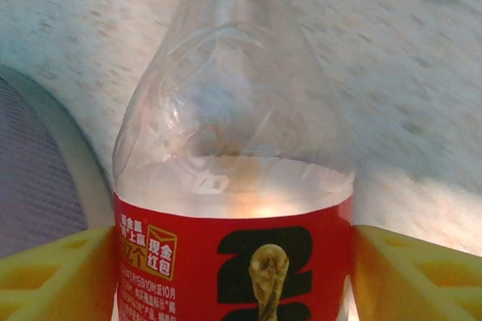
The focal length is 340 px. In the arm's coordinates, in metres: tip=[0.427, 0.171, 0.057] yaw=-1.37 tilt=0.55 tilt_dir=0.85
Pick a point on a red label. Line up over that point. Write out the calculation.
Red label: at (190, 269)
Where the gripper would land: (234, 243)
Offset right in the picture ≈ 0.000 m
Offset up in the picture ≈ 0.004 m
Picture right, in the arm's axes = (cos(yaw), sin(yaw)) = (cos(-1.37), sin(-1.37)) = (0.199, -0.980)
Picture up, in the arm's axes = (-sin(yaw), cos(yaw)) = (0.980, 0.199)
Move = offset right × picture right + offset up × picture up = 0.000 × (0.199, -0.980) + 0.004 × (0.980, 0.199) = (0.004, 0.001) m
New position = tip + move = (0.427, 0.171) + (0.004, 0.001) = (0.431, 0.172) m
Length of the move = √(0.004² + 0.001²) = 0.004 m
Lined up before moving (within 0.02 m)? 0.004 < 0.02, so yes
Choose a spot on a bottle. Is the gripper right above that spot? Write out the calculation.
Bottle: at (234, 167)
Where the gripper would land: (234, 243)
Offset right in the picture ≈ 0.006 m
Offset up in the picture ≈ 0.024 m
Picture right, in the arm's axes = (cos(yaw), sin(yaw)) = (cos(-1.37), sin(-1.37)) = (0.199, -0.980)
Picture up, in the arm's axes = (-sin(yaw), cos(yaw)) = (0.980, 0.199)
Move = offset right × picture right + offset up × picture up = 0.006 × (0.199, -0.980) + 0.024 × (0.980, 0.199) = (0.025, -0.001) m
New position = tip + move = (0.427, 0.171) + (0.025, -0.001) = (0.452, 0.170) m
Length of the move = √(0.025² + (-0.001)²) = 0.025 m
Lined up (within 0.02 m)? 0.025 ≥ 0.02, so no
